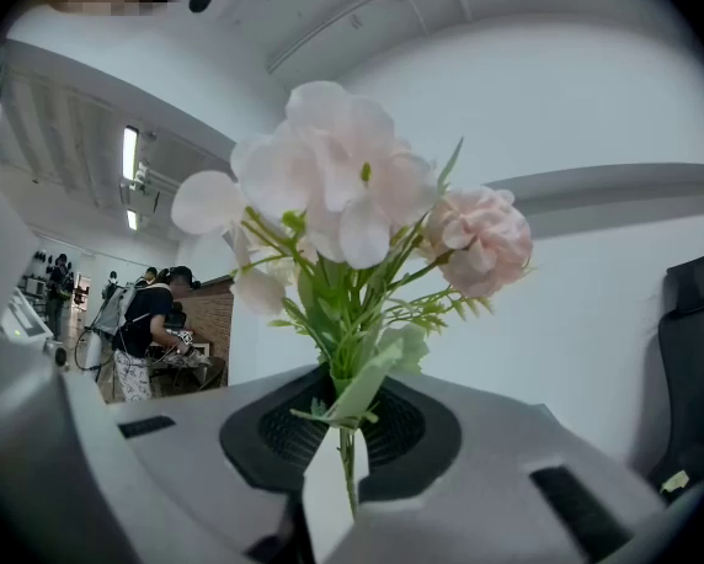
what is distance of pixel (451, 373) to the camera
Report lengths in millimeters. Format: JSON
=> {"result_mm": 571}
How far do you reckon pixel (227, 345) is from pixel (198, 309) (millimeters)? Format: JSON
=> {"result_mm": 1207}
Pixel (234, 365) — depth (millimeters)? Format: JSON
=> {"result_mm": 997}
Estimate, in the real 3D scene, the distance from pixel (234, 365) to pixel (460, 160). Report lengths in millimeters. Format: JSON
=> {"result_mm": 1536}
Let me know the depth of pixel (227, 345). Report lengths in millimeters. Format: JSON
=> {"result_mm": 1486}
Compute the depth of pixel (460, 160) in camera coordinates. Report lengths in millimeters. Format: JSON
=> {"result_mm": 519}
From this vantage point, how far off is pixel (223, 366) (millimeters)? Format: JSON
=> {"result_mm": 1261}
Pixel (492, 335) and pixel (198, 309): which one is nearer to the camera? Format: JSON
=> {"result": "pixel (492, 335)"}
